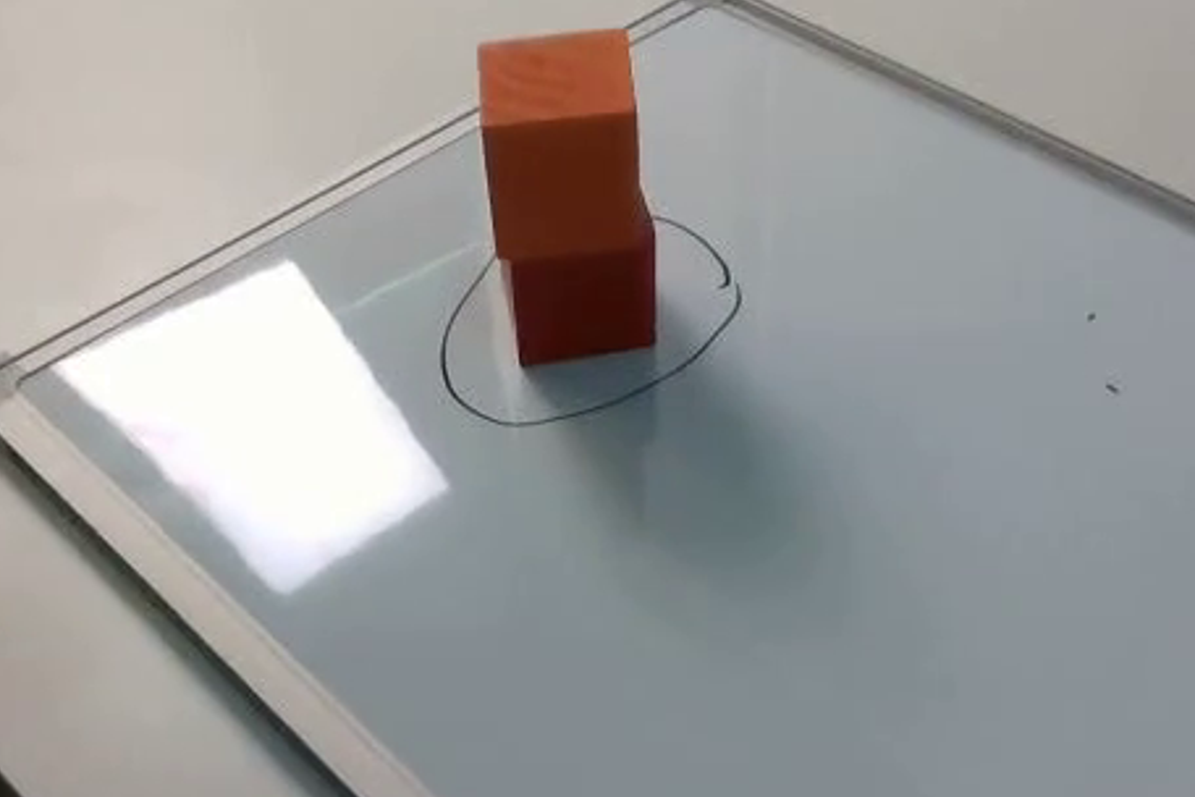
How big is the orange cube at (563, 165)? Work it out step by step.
Actual size: about 6.9 cm
Opposite edges: (549, 38), (574, 252)
Size in the image = sqrt((574 - 549)^2 + (252 - 38)^2) = 215 px
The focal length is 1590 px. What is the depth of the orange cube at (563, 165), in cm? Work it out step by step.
Depth = focal length * actual size / size in the image = 1590 * 6.9 / 215 = 51.0 cm
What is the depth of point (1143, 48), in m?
0.688
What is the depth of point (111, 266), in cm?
64.5
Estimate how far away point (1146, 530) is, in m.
0.498
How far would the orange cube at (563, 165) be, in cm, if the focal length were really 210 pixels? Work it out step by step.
Depth = focal length * actual size / size in the image = 210 * 6.9 / 215 = 6.7 cm
